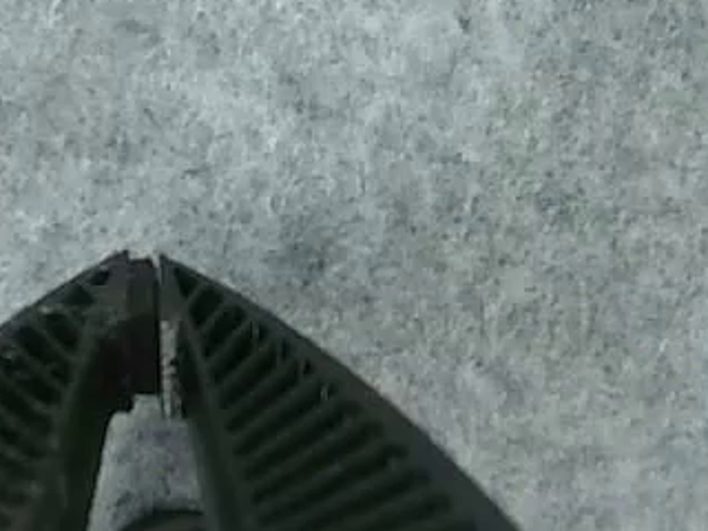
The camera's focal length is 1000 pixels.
Input: How far off is point (x=454, y=253) from whoever took this picture? Reply in plain English.
Output: Estimated at 14.8 centimetres.
Input: Identify the one closer to the camera: point (x=611, y=454) or point (x=200, y=14). Reply in plain English.
Output: Closer: point (x=200, y=14)
Input: I'd like the distance from the camera to point (x=246, y=204). Reply in plain English.
Output: Depth: 13.9 centimetres.
Input: Depth estimate for point (x=74, y=12), please. Reply in plain English.
Output: Around 13.0 centimetres.
Input: Depth estimate for point (x=29, y=109), please. Reply in plain English.
Output: Roughly 12.9 centimetres.
